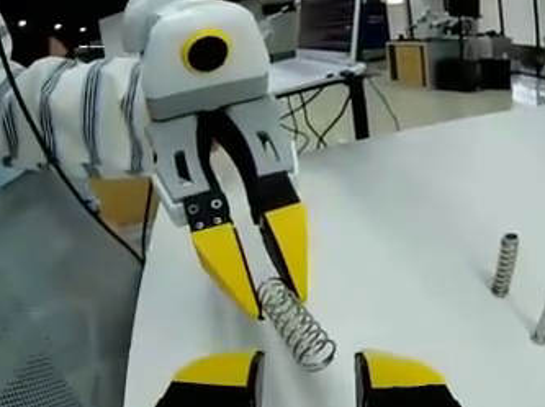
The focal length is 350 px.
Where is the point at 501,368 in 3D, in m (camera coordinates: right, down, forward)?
(0.154, 0.114, 0.179)

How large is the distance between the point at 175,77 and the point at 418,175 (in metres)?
0.393

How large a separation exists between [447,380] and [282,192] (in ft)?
0.545

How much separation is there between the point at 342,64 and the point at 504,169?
314 mm

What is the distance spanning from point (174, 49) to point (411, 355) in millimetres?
246

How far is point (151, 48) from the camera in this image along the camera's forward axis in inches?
6.44

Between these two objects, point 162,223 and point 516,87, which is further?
point 516,87

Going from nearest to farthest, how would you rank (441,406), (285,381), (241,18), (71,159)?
1. (441,406)
2. (241,18)
3. (285,381)
4. (71,159)

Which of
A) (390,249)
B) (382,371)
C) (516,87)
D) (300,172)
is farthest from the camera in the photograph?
(516,87)

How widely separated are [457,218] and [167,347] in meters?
0.328

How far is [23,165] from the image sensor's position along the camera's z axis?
0.940ft

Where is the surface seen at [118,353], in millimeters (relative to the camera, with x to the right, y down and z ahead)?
(-151, 144, 290)

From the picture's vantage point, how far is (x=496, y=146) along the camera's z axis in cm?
51.6

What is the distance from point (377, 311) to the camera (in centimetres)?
26.3

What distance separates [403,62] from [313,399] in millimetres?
5397

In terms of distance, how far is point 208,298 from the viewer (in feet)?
1.052

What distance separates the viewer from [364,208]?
415mm

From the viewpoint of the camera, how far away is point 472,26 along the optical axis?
13.420 ft

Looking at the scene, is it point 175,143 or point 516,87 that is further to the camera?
point 516,87

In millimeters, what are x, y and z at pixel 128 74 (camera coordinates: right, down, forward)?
(-124, -108, 262)

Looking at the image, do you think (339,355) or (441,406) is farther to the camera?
(339,355)

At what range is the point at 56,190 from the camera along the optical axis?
331mm

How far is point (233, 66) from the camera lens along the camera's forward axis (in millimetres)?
184
